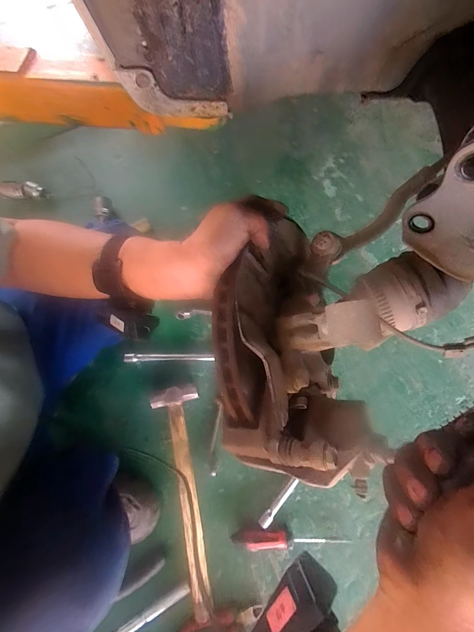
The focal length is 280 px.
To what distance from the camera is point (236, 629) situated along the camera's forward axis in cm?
52.3

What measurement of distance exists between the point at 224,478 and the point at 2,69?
91.9cm

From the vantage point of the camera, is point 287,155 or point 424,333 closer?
point 424,333

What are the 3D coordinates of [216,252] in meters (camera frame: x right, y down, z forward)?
(-0.018, -0.059, 0.250)

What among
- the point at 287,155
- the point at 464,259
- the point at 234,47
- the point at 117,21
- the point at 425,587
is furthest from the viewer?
the point at 287,155

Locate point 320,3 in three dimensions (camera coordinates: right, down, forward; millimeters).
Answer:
(106, -394, 322)

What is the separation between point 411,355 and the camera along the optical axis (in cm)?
64.0

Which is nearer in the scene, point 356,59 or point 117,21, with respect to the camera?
point 117,21

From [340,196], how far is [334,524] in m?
0.797

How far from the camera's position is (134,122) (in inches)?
22.57

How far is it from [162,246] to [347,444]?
0.863 feet

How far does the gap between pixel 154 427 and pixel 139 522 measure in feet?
0.546

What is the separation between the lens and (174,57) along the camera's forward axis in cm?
34.0

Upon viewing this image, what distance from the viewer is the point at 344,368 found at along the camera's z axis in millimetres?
644

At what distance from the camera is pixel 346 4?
32.3cm

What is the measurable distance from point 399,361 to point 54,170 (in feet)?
3.623

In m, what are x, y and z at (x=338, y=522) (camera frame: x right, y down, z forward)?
(0.203, 0.406, 0.566)

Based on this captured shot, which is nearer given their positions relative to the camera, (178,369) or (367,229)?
(367,229)

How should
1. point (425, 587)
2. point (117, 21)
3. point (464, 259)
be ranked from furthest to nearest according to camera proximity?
1. point (117, 21)
2. point (464, 259)
3. point (425, 587)

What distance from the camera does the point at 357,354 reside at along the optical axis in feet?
2.140

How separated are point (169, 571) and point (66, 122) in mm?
937

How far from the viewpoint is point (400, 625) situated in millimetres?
152

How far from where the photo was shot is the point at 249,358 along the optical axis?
12.24 inches
